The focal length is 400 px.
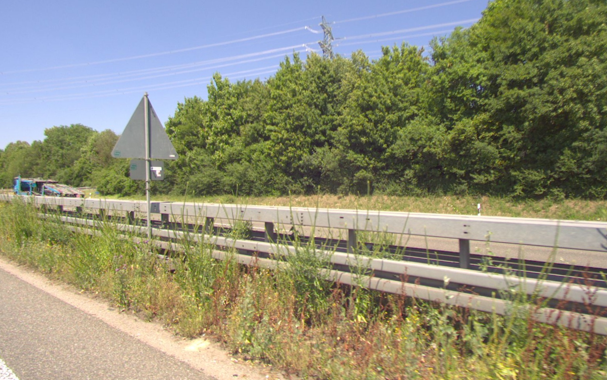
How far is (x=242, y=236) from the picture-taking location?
12621mm

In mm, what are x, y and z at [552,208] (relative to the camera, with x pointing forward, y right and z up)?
(22020, 13506, -979)

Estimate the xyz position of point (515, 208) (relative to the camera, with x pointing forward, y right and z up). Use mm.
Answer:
(23128, 12134, -1035)

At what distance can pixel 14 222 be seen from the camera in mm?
9402

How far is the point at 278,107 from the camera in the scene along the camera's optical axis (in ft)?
117

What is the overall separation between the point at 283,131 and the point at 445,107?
13.8 m

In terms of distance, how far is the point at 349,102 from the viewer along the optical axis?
31.5 metres

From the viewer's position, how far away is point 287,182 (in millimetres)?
35290

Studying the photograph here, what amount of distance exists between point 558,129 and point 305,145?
17983 millimetres

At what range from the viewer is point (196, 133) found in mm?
46182

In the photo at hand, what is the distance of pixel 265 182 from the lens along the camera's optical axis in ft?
121

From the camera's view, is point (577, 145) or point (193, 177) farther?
point (193, 177)

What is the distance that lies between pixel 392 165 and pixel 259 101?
54.7ft

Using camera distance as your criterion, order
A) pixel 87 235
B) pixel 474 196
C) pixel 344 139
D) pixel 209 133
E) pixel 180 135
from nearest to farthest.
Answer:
pixel 87 235 < pixel 474 196 < pixel 344 139 < pixel 209 133 < pixel 180 135

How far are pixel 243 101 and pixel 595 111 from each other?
30.3 metres

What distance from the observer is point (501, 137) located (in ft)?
80.9

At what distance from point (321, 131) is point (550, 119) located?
53.8ft

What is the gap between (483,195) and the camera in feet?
83.0

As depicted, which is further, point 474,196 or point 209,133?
point 209,133

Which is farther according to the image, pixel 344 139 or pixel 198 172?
pixel 198 172

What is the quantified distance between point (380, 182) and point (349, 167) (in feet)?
9.10

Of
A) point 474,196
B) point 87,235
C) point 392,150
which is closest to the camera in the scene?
point 87,235

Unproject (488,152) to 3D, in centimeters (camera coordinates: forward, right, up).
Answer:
(2462, 1136, 221)
